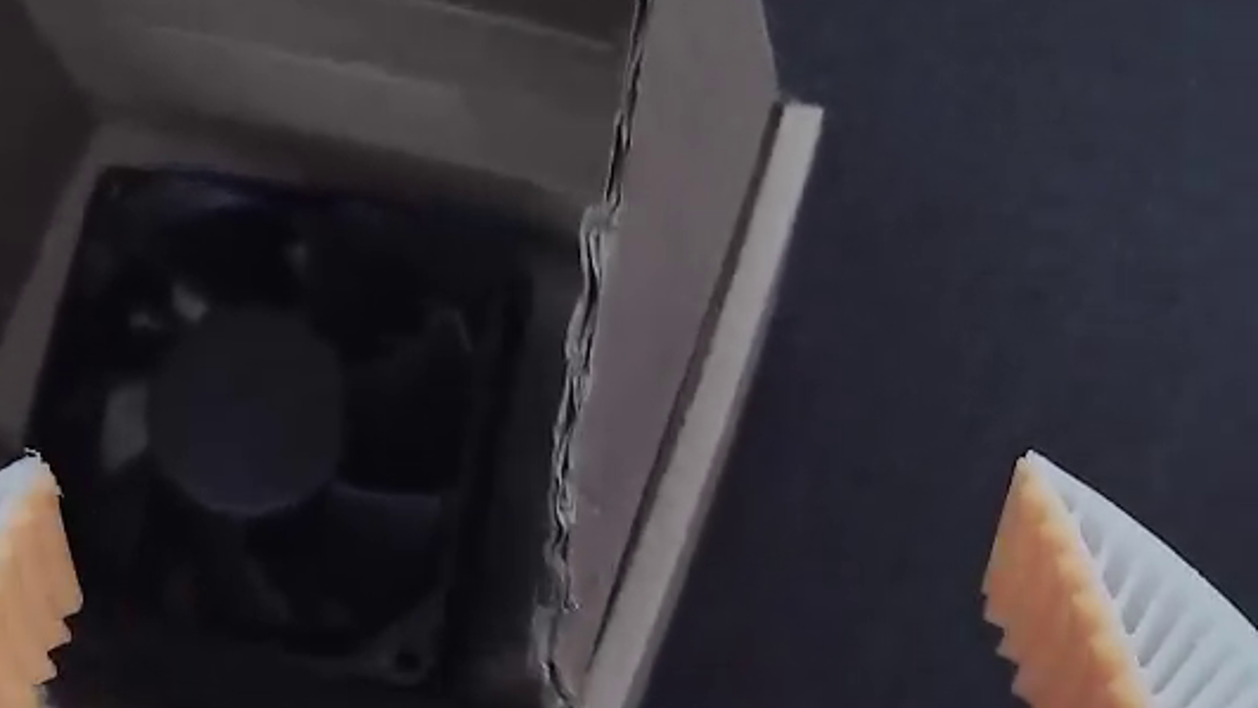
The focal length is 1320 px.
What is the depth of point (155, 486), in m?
0.262
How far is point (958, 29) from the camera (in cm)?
30.6
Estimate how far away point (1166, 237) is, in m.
0.279
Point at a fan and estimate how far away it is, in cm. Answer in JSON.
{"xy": [299, 422], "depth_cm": 25.4}
